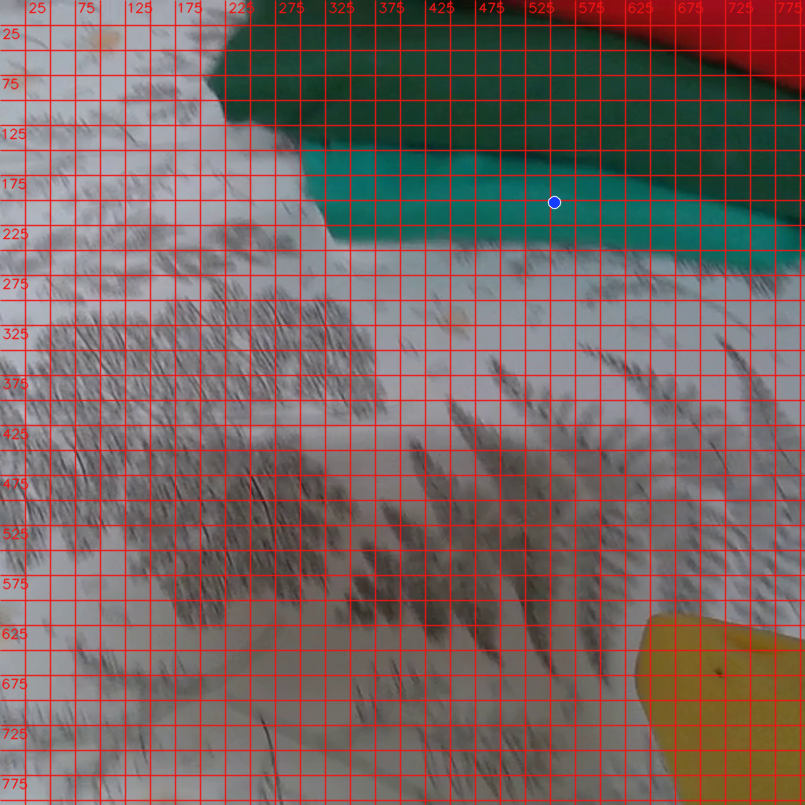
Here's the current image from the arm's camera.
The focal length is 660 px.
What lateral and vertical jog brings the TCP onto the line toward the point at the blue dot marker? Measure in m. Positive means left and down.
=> (-0.072, -0.044)
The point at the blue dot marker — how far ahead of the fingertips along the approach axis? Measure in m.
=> 0.127
